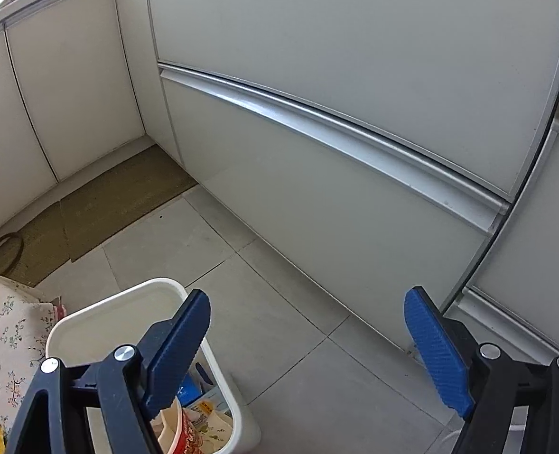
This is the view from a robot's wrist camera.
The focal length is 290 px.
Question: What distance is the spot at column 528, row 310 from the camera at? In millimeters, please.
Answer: approx. 194mm

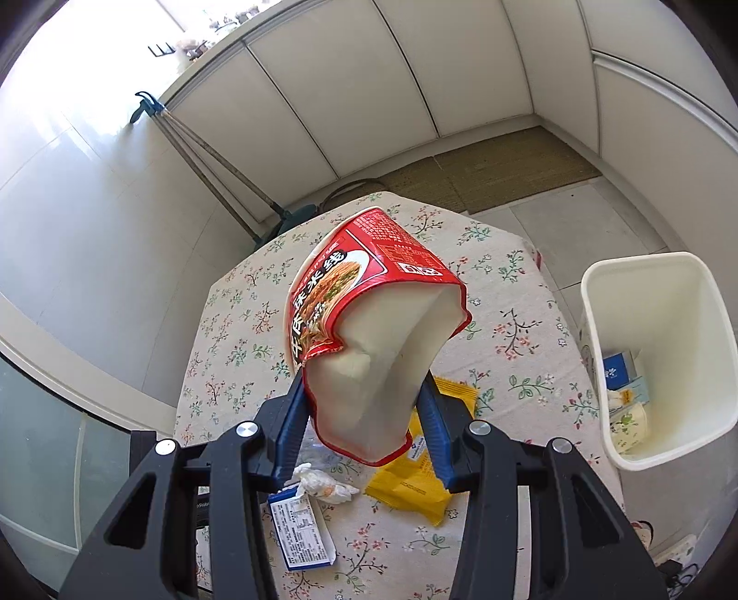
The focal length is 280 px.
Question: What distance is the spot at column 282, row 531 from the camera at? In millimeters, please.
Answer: approx. 221mm

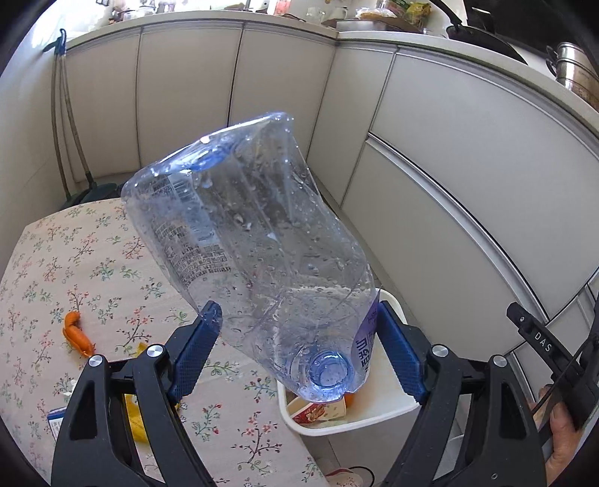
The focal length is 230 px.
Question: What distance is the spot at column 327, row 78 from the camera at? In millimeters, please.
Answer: approx. 823mm

